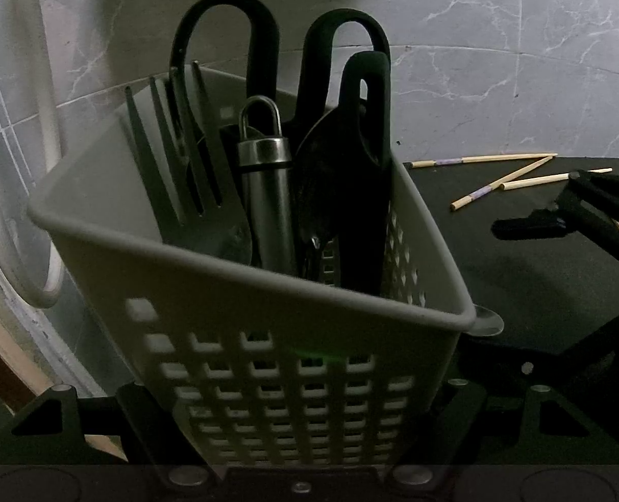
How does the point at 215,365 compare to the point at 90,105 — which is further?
the point at 90,105

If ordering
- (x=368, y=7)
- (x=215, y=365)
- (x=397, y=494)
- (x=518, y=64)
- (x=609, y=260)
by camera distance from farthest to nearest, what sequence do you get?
(x=518, y=64), (x=368, y=7), (x=609, y=260), (x=215, y=365), (x=397, y=494)

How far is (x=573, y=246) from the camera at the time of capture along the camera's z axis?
295mm

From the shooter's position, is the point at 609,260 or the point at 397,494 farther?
the point at 609,260

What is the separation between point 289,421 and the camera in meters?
0.092

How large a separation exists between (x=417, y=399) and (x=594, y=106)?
551 mm

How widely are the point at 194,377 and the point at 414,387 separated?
51 millimetres

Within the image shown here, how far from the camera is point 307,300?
0.224 feet

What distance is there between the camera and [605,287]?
0.825 feet

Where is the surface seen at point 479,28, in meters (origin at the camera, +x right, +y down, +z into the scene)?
(0.187, -0.248, 0.338)

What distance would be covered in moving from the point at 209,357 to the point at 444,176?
377 mm

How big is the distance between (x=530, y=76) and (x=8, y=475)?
531mm

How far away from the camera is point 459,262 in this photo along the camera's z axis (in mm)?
287

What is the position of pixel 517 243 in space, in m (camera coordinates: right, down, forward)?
(0.185, -0.008, 0.303)

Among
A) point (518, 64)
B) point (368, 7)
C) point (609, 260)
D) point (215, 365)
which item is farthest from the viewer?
point (518, 64)

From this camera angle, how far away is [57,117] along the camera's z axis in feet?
1.099

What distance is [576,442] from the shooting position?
5.8 centimetres

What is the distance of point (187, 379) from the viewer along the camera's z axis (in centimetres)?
8.3

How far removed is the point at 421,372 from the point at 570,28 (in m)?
0.503

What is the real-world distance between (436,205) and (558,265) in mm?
130

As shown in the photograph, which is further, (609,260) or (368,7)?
(368,7)

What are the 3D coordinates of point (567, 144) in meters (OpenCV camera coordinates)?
(0.365, -0.156, 0.435)

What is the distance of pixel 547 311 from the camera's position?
240 mm
